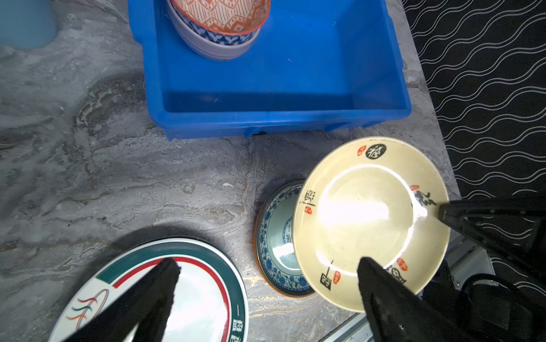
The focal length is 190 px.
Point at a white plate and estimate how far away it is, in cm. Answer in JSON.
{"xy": [372, 195], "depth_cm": 19.2}
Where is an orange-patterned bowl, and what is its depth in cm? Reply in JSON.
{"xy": [224, 17], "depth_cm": 26.0}
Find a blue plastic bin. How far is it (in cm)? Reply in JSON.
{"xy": [317, 75], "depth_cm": 36.0}
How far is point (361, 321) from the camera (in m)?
0.318
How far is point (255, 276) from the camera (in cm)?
26.4
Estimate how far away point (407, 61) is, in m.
0.503
